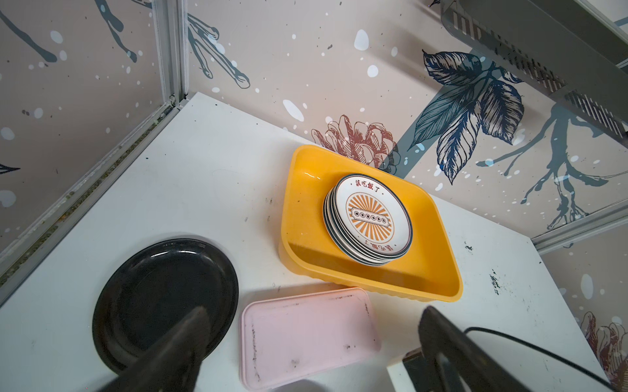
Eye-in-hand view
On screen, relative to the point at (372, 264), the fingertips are lower.
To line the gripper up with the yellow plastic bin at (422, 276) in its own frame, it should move 9 inches right and 11 inches down.
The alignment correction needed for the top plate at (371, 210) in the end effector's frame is 5 inches right and 6 inches down.
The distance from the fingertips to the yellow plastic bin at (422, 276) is 18 inches.
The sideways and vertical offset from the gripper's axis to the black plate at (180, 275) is 7 inches left and 5 inches down.
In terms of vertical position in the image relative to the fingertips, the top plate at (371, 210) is further up.
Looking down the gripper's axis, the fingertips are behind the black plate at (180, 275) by 6 inches.
